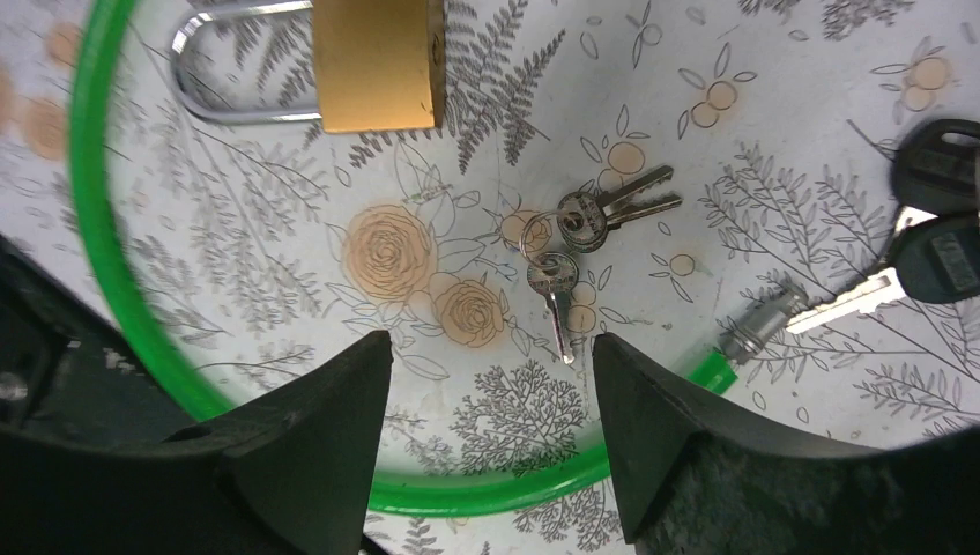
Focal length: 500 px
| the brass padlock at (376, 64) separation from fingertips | 10.6 cm. |
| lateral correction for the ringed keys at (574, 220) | Right. |
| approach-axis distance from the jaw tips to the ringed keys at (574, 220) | 5.2 cm. |
